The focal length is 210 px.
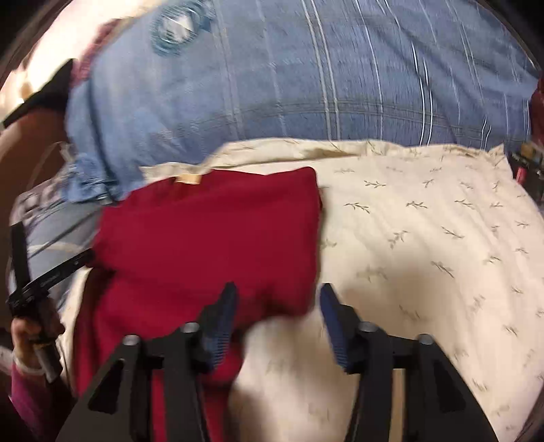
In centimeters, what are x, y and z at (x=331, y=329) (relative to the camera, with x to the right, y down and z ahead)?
(2.6, 4.5, 8.8)

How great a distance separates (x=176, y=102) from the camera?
1.008 ft

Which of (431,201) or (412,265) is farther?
(431,201)

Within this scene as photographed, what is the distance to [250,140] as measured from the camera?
32.2 centimetres

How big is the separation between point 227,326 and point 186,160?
0.376 meters

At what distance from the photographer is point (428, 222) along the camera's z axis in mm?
172

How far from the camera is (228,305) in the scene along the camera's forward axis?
96 mm

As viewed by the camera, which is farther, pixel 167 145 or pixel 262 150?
pixel 167 145

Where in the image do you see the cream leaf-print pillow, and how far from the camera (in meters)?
(425,231), 0.167 meters

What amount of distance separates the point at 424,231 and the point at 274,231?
14.8 centimetres

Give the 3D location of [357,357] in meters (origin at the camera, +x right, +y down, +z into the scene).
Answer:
(0.031, 0.047, 0.065)

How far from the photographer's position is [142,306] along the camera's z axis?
184mm

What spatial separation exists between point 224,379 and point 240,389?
1.5 centimetres

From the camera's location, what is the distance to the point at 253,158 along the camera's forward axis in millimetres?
317

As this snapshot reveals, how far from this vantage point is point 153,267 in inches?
8.21

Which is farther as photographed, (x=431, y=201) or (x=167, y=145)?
(x=167, y=145)

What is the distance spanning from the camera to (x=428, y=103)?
206mm

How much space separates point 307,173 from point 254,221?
0.073 metres
